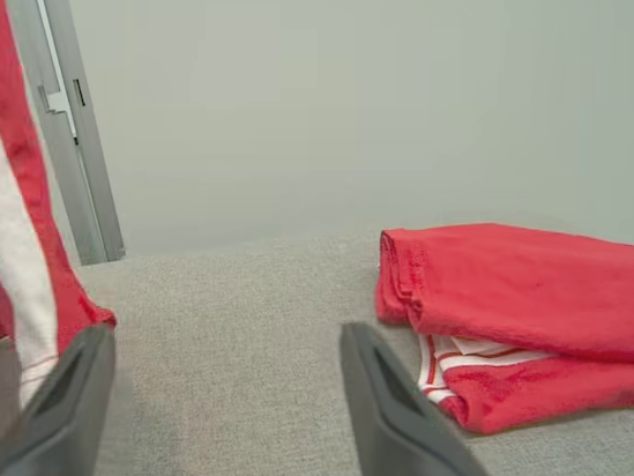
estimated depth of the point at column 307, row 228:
0.879m
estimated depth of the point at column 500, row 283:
0.373m
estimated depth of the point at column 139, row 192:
0.816m
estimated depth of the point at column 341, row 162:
0.856m
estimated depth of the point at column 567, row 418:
0.301m
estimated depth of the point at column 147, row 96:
0.771m
